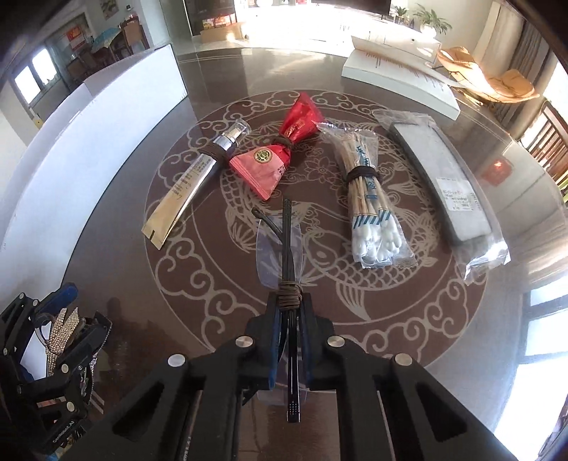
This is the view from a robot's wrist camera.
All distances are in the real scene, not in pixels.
The distance separating the spot at pixel 180,235 and the spot at pixel 121,205 is roughly 0.100m.
The distance separating the spot at pixel 273,233 and the spot at pixel 365,67 is roughly 0.317m.
The distance separating the spot at pixel 119,282 and the spot at pixel 289,180 is roughly 0.183m.
From the lens, the spot at pixel 121,205 is about 0.186m away.
